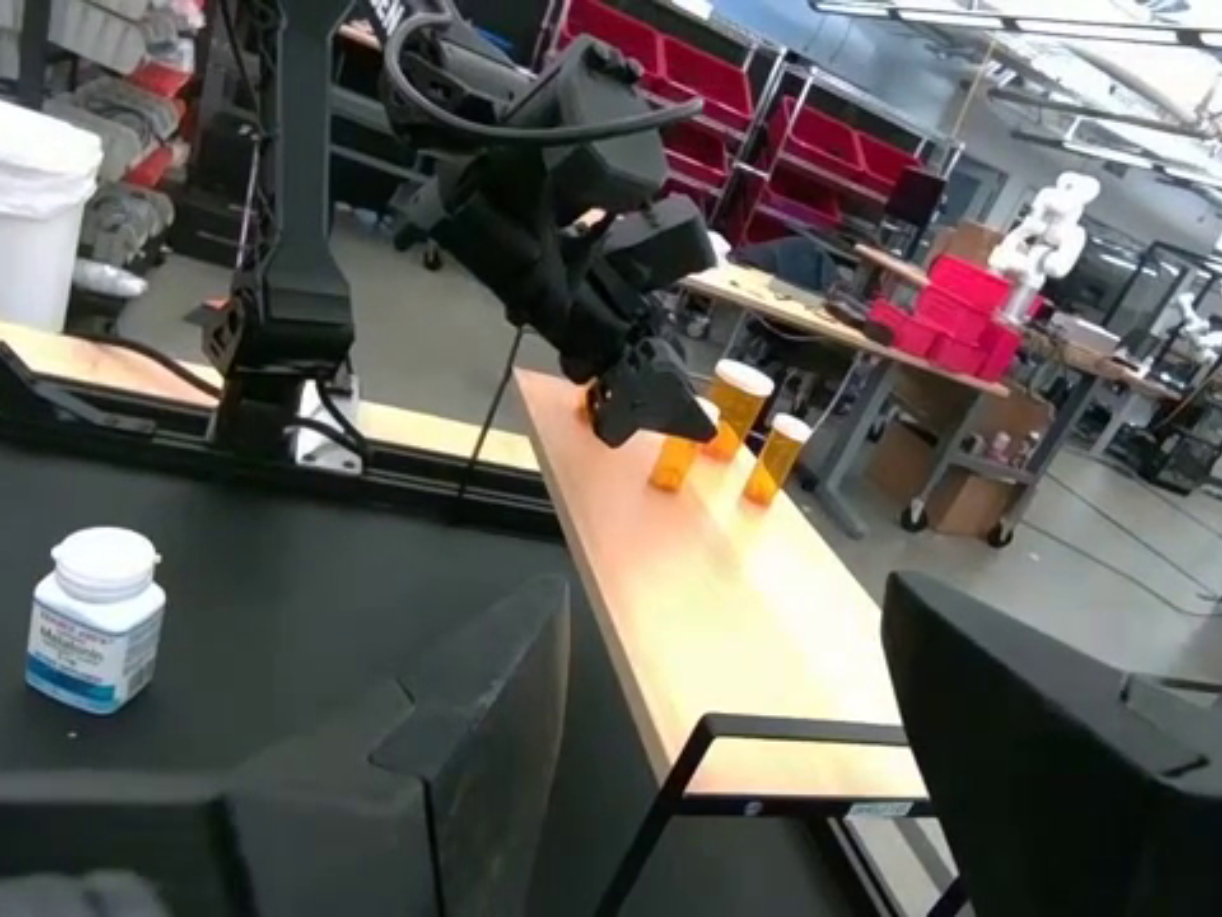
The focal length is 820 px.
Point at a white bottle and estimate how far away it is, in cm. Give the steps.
Location: (100, 599)
Edges: (86, 708), (107, 529)
Size in the image = √((107 - 86)² + (708 - 529)²) = 180 px
Real size ≈ 9.0 cm
Distance = focal length · real size / size in the image = 820 · 9.0 / 180 = 41.0 cm
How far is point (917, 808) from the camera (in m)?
0.357
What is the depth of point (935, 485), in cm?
366.4
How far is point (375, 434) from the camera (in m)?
0.732
